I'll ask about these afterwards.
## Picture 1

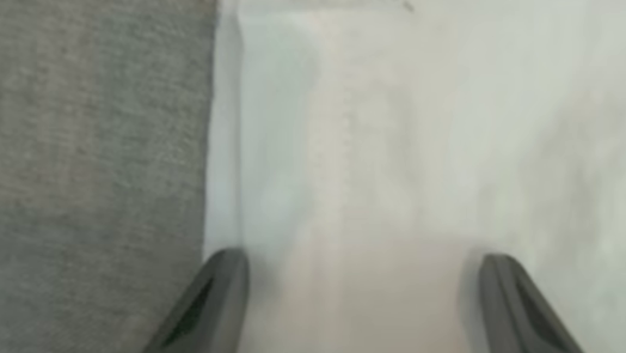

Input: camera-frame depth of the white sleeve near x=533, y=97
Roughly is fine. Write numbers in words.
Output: Four inches.
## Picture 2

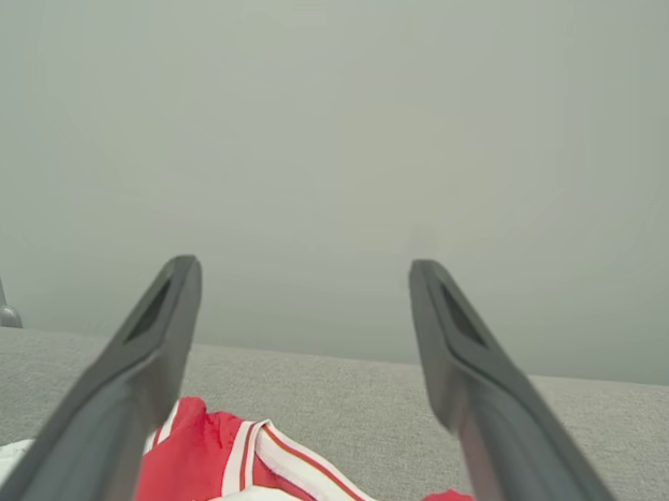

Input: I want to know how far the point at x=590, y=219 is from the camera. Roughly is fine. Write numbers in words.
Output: Twenty-three inches.
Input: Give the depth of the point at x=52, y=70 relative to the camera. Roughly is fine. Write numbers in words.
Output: Twenty-six inches.
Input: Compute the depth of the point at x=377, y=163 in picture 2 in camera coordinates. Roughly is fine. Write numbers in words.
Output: Twenty-four inches.
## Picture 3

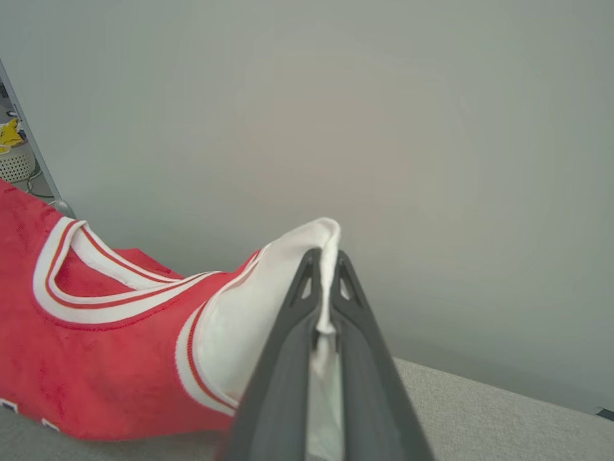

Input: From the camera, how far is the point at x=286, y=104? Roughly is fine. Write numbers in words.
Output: Fourteen inches.
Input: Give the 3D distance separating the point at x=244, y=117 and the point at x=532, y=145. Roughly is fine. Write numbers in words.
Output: Twelve inches.
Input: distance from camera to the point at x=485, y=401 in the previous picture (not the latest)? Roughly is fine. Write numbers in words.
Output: Three inches.
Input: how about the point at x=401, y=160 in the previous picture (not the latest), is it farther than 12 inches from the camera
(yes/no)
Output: Yes.
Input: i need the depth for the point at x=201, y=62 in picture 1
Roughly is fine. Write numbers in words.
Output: Four inches.
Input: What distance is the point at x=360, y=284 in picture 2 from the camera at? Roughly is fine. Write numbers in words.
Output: Twenty-seven inches.
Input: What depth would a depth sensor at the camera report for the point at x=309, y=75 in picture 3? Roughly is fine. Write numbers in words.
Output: Thirteen inches.
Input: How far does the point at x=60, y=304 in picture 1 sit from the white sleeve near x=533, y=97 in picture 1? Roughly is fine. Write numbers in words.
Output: Four inches.
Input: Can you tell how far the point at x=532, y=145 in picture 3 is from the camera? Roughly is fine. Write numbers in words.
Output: Twelve inches.
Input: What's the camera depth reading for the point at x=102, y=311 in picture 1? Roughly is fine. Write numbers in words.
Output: Four inches.
